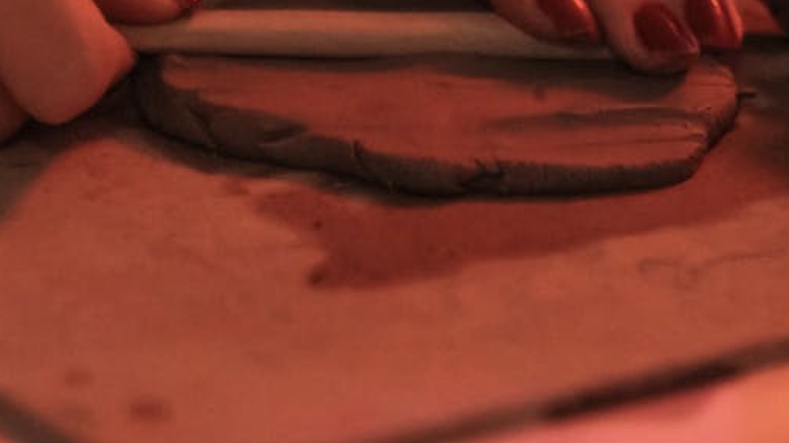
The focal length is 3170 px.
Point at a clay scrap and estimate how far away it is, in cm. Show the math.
Location: (437, 106)
Opposite edges: (140, 73), (720, 130)
Size in the image = sqrt((720 - 140)^2 + (130 - 73)^2) = 583 px
Real size: about 15.2 cm
Distance = focal length * real size / size in the image = 3170 * 15.2 / 583 = 82.6 cm
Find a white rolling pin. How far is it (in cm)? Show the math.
Location: (349, 37)
Opposite edges: (121, 30), (609, 51)
Size in the image = sqrt((609 - 121)^2 + (51 - 30)^2) = 488 px
Real size: about 13.3 cm
Distance = focal length * real size / size in the image = 3170 * 13.3 / 488 = 86.4 cm
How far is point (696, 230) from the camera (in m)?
0.783
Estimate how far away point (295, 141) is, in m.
0.813
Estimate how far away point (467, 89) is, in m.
0.842
